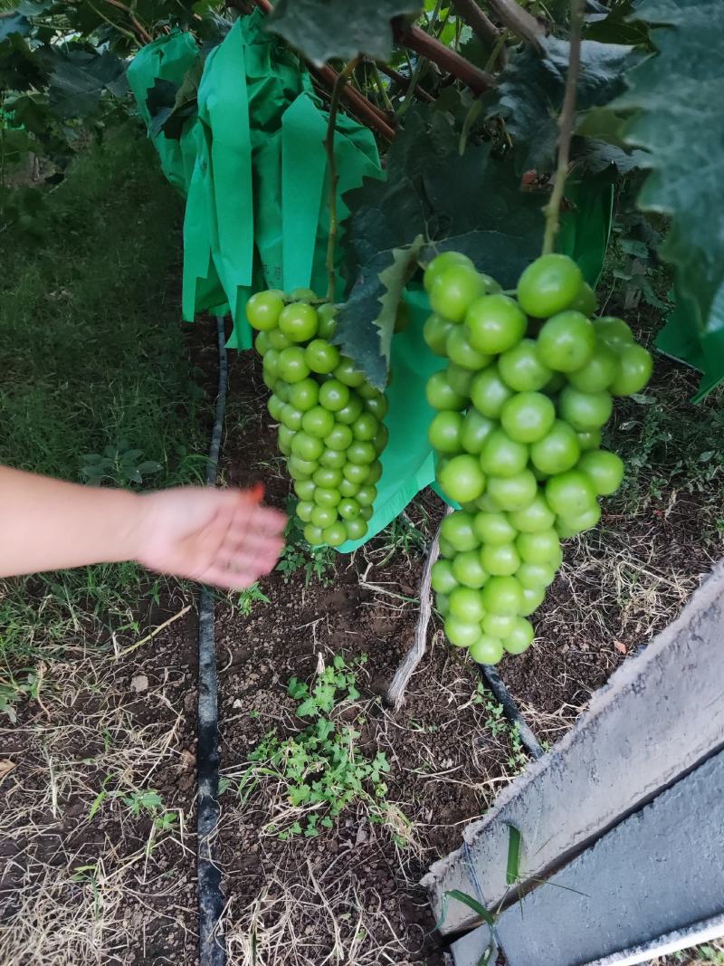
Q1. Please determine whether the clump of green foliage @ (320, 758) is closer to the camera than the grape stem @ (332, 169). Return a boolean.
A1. false

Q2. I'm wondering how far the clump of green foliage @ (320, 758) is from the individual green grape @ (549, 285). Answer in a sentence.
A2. The individual green grape @ (549, 285) and the clump of green foliage @ (320, 758) sit about 34.4 inches from each other.

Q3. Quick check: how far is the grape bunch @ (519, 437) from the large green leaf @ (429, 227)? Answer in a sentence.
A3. Measured point to point, the grape bunch @ (519, 437) and the large green leaf @ (429, 227) are 8.8 inches apart.

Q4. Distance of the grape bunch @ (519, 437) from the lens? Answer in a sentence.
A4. From the viewpoint of this photo, the grape bunch @ (519, 437) is 16.7 inches away.

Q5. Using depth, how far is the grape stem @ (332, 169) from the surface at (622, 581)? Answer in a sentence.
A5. In the real scene, the grape stem @ (332, 169) and the surface at (622, 581) are separated by 37.8 inches, point to point.

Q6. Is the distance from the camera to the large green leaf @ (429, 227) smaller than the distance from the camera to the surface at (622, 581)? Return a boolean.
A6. true

